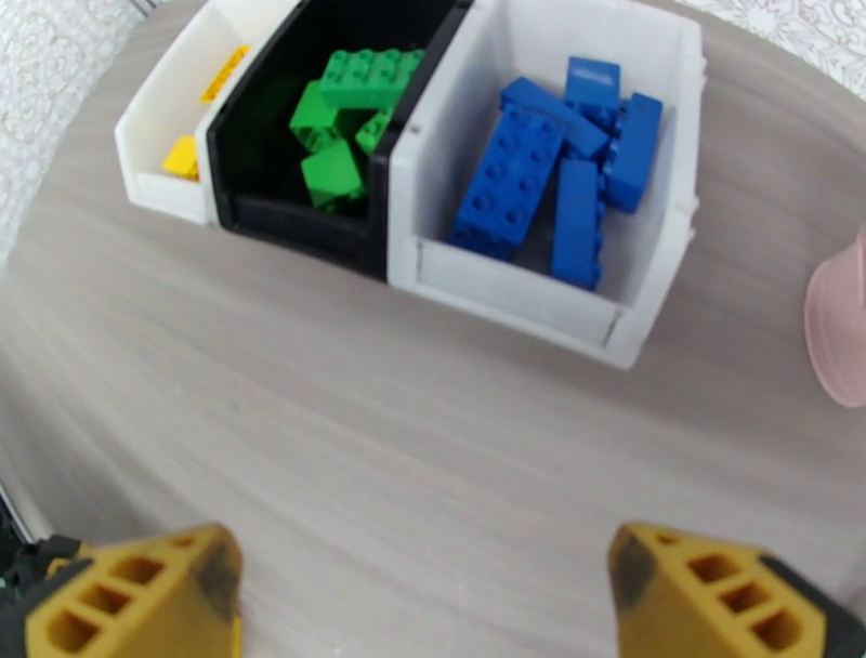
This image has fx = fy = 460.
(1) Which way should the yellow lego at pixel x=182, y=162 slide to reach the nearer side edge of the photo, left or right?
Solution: left
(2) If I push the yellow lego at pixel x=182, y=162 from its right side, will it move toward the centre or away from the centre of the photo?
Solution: away from the centre
